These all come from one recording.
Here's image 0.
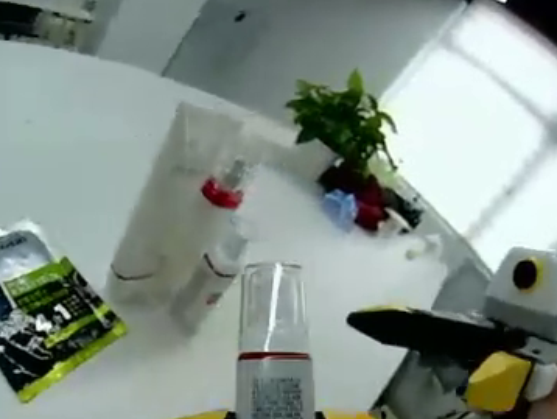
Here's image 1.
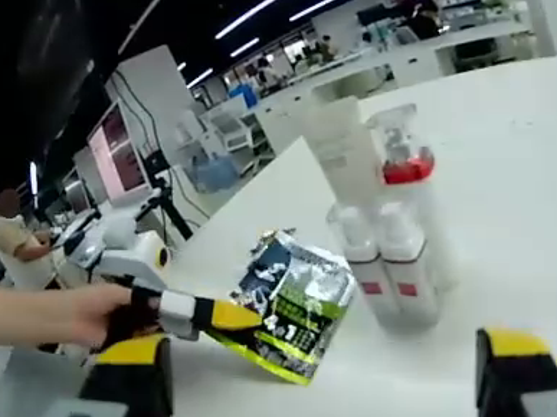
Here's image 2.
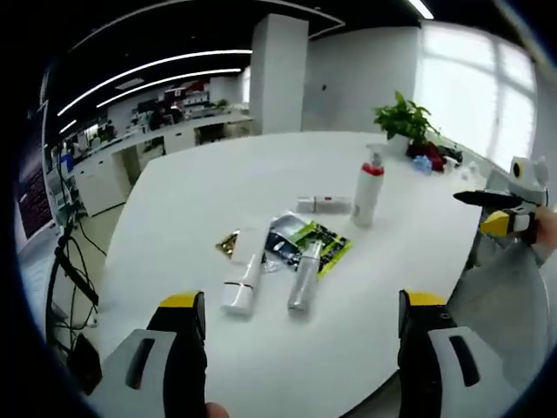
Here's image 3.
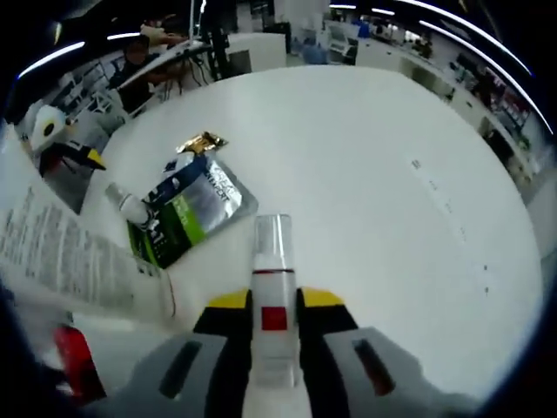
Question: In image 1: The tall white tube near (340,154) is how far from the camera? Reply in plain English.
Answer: Somewhere near 23.1 cm.

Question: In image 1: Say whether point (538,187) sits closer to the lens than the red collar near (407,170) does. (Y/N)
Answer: N

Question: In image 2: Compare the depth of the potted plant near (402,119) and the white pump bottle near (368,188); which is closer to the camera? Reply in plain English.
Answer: the white pump bottle

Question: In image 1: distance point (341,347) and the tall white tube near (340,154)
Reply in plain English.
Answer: That's roughly 17.1 cm.

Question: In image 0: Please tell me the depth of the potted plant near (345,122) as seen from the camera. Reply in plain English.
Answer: Somewhere near 101.5 cm.

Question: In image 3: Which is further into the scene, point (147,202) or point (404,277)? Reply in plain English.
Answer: It would be point (147,202).

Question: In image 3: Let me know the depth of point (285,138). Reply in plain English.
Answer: Approximately 24.2 cm.

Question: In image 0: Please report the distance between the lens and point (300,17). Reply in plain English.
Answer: Looks like 262.1 cm.

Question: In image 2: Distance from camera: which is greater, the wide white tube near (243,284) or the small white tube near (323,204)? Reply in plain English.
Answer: My answer is the small white tube.

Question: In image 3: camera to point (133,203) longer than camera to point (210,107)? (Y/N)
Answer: N

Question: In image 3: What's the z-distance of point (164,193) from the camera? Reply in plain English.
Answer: Looks like 20.1 cm.

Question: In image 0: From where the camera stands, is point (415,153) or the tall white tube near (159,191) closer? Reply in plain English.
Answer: Going with the tall white tube near (159,191).

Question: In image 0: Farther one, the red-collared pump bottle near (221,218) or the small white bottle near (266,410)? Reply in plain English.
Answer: The red-collared pump bottle is more distant.

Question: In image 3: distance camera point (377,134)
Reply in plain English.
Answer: I'd say 24.4 cm.

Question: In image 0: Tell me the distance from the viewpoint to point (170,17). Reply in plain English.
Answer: Somewhere near 239.8 cm.

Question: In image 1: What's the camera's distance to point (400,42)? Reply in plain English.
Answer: Maybe 314.2 cm.

